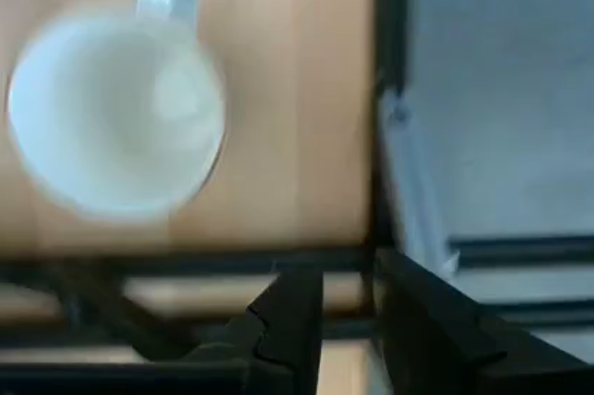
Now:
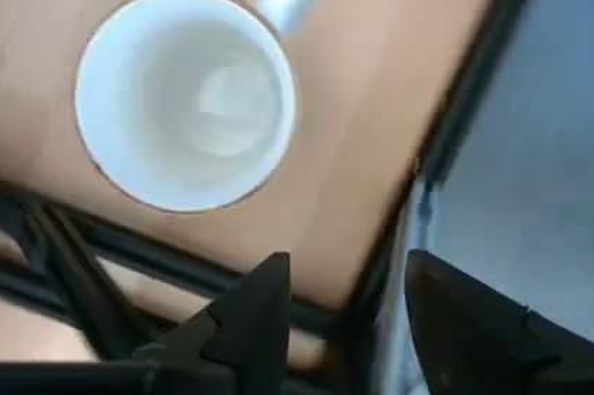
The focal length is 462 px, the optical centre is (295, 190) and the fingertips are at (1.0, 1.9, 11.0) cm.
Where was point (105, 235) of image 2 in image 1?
[130, 264]
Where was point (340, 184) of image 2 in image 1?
[311, 126]
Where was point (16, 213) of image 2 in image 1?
[42, 276]
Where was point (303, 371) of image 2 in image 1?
[350, 310]
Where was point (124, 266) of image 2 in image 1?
[157, 283]
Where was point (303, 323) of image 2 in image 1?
[333, 266]
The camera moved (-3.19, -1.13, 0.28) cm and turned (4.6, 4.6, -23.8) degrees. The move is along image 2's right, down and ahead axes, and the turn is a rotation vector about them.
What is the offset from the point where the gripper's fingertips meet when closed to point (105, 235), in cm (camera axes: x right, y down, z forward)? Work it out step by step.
Match in image 1: (130, 264)
Lens distortion: small
Without the rotation = (130, 264) rotated by (-4.6, -4.6, 23.8) degrees = (61, 220)
Disparity in x = 61 − 105 = -44 px
Pixels from centre = 61 − 295 = -234 px
Depth = (focal length × move right − pixels from centre × move ahead) ÷ disparity = (462 × (-3.19) − (-234) × 0.28) ÷ (-44) = (-1473.78 − (-65.52)) ÷ (-44) = -1408.26 ÷ (-44) = 32.0 cm
Right of the camera = (x − centre x) × depth ÷ focal length = (105 − 295) × 32.0 ÷ 462 = -13.2 cm
Down from the camera = (y − centre y) × depth ÷ focal length = (235 − 190) × 32.0 ÷ 462 = 3.1 cm
From the fingertips = (right, down, depth) − fingertips = (-13.2, 3.1, 32.0) − (1.0, 1.9, 11.0) = (-14.2, 1.2, 21.0) cm
Between the fingers? no
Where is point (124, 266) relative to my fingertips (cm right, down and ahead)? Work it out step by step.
Match in image 1: (157, 283)
Lens distortion: small
Without the rotation = (157, 283) rotated by (-4.6, -4.6, 23.8) degrees = (79, 250)
Disparity in x = 79 − 124 = -45 px
Pixels from centre = 79 − 295 = -216 px
Depth = (focal length × move right − pixels from centre × move ahead) ÷ disparity = (462 × (-3.19) − (-216) × 0.28) ÷ (-45) = (-1473.78 − (-60.48)) ÷ (-45) = -1413.3 ÷ (-45) = 31.4 cm
Right of the camera = (x − centre x) × depth ÷ focal length = (124 − 295) × 31.4 ÷ 462 = -11.6 cm
Down from the camera = (y − centre y) × depth ÷ focal length = (266 − 190) × 31.4 ÷ 462 = 5.2 cm
From the fingertips = (right, down, depth) − fingertips = (-11.6, 5.2, 31.4) − (1.0, 1.9, 11.0) = (-12.6, 3.3, 20.4) cm
Between the fingers? no
